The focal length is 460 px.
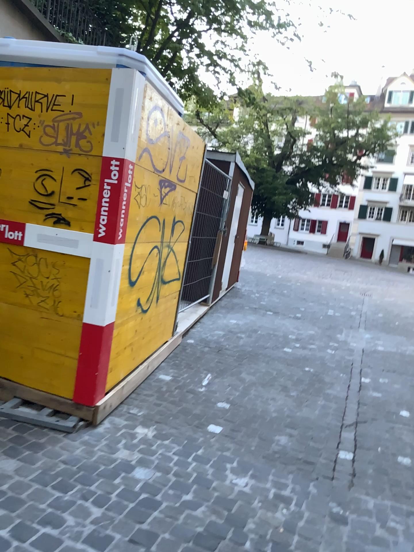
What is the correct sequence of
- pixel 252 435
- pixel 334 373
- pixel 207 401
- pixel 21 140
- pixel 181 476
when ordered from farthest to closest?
pixel 334 373 → pixel 207 401 → pixel 252 435 → pixel 21 140 → pixel 181 476

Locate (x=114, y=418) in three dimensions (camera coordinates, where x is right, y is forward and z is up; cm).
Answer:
(-60, 298, -97)

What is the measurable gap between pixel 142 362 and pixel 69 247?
1.40 meters

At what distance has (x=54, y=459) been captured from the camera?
93.6 inches

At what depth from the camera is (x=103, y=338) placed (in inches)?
112

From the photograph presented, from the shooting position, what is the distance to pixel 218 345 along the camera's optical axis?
196 inches

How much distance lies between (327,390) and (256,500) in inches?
85.6

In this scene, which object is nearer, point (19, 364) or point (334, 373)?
point (19, 364)

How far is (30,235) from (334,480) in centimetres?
234

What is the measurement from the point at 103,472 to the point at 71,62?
2412mm

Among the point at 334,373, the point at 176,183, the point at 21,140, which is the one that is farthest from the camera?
the point at 334,373

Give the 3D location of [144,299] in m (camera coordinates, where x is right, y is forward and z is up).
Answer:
(-0.48, 3.59, -0.23)

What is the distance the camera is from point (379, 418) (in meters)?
3.74

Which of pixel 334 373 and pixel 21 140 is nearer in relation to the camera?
pixel 21 140

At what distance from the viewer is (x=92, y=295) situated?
9.09 ft

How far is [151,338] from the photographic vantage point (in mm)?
3969

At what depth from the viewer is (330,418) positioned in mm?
3646

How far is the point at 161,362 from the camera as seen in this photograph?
4.23 meters

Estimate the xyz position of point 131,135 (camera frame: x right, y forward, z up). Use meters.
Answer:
(-0.44, 2.68, 0.79)

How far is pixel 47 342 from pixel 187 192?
201cm

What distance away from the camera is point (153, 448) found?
8.87 ft

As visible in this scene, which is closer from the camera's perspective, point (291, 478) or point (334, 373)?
point (291, 478)

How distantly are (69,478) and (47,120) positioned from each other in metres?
2.07
